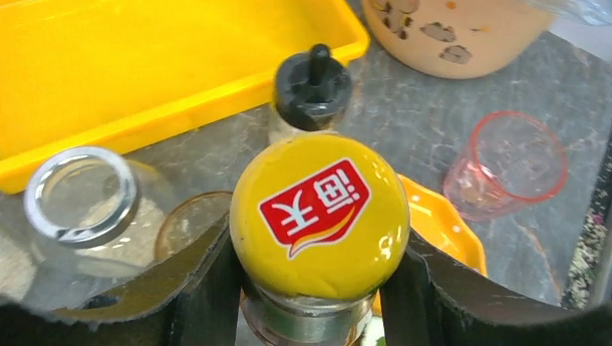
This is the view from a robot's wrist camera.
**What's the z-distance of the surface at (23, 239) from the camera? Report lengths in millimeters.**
368 millimeters.

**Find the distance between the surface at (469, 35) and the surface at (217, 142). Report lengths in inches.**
10.4 inches.

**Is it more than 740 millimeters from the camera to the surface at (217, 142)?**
No.

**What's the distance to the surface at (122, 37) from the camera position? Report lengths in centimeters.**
46.1 centimeters.

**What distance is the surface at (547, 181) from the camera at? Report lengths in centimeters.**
44.7 centimeters.

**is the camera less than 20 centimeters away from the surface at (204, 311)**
Yes.

